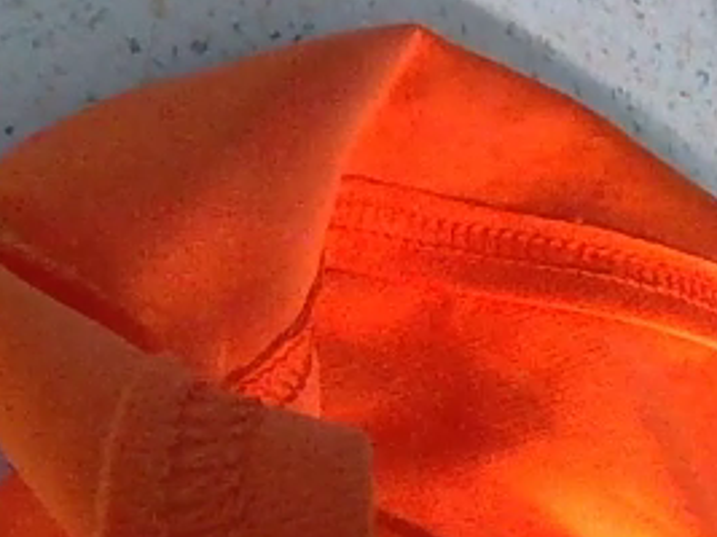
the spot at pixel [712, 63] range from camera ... 30.2 cm
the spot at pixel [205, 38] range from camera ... 20.3 cm
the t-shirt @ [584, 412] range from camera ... 21.2 cm
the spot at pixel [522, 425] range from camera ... 20.9 cm
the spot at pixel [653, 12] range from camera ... 28.5 cm
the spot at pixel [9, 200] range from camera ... 14.6 cm
